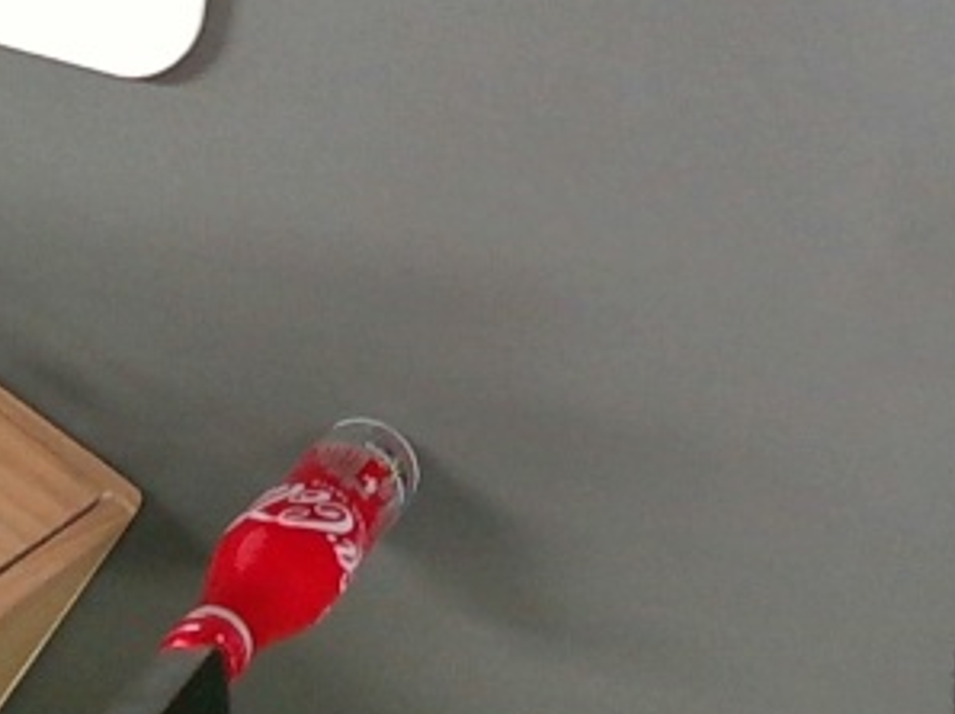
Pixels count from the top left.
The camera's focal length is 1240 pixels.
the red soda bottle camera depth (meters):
0.47
